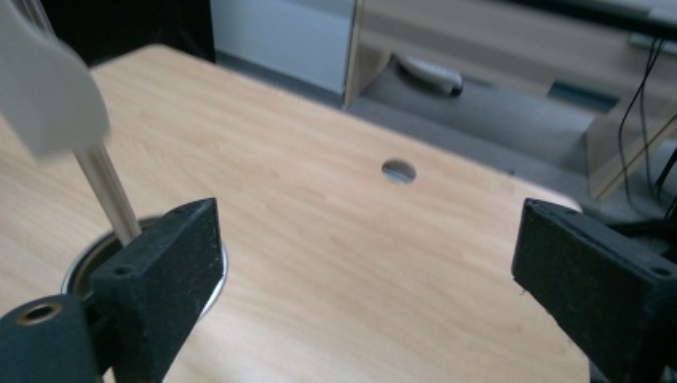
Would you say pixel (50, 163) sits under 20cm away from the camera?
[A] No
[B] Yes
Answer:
A
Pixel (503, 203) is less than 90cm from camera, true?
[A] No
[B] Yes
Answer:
B
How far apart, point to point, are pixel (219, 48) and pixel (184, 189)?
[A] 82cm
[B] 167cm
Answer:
B
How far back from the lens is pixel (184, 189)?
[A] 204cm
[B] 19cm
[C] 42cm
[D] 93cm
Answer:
C
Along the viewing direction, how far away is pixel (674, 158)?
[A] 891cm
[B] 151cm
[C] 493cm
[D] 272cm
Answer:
B
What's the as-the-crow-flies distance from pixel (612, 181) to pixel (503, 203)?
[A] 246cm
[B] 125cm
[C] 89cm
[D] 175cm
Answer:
B
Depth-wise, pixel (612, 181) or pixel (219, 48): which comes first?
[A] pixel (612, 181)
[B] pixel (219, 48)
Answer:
A
